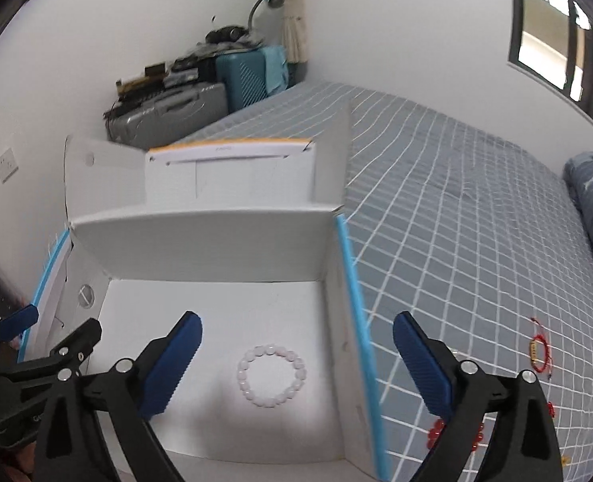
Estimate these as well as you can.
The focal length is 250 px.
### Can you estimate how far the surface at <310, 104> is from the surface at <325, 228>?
32.2 inches

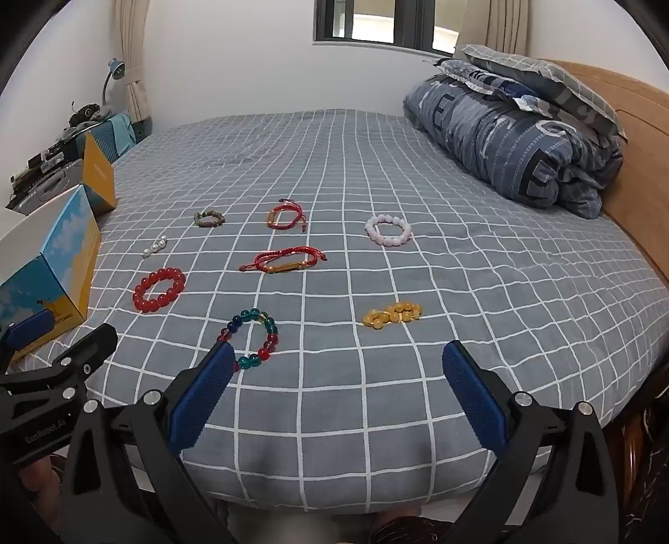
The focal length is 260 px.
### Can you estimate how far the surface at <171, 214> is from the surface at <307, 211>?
10.4 inches

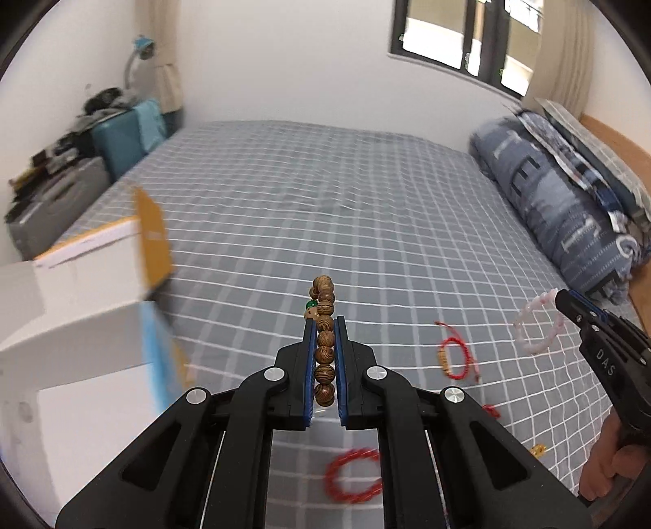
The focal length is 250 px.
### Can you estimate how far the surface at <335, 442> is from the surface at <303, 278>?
10.3 inches

